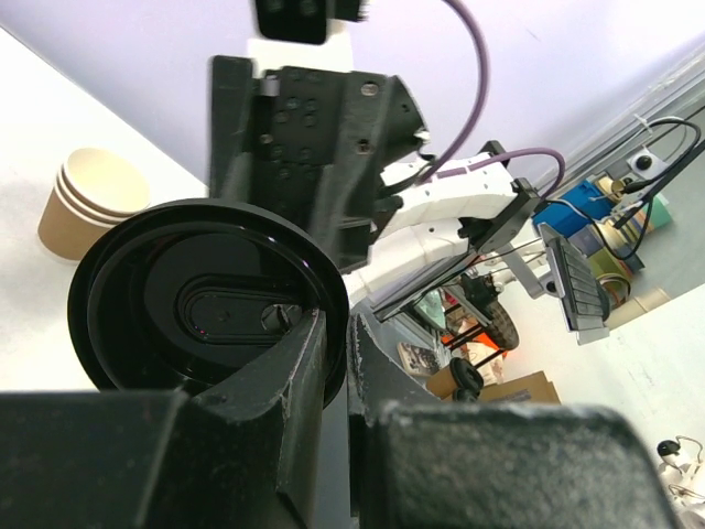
<question>What's the distance between pixel (604, 36) and pixel (117, 67)? Measure in millimetres. Number only.</question>
<answer>791</answer>
<question>What's the distance between pixel (375, 348) and pixel (409, 122)? Measure in millimetres. Number only.</question>
<answer>237</answer>
<question>What's the distance between pixel (394, 380) and pixel (316, 31)? Measure in millimetres. Number only.</question>
<answer>218</answer>
<question>Estimate the camera's range to pixel (394, 380). Measure in millimetres. Number only.</question>
<answer>85</answer>
<question>Determine whether pixel (117, 67) is positioned at a distance of less than 400 mm from the camera. Answer yes or no.</question>
<answer>No.</answer>
<question>Between pixel (409, 122) and pixel (316, 31), which is further from where the shot was taken?</question>
<answer>pixel (409, 122)</answer>
<question>Looking at this photo, what's the depth of pixel (604, 36)? Measure in millimetres. Number only.</question>
<answer>681</answer>
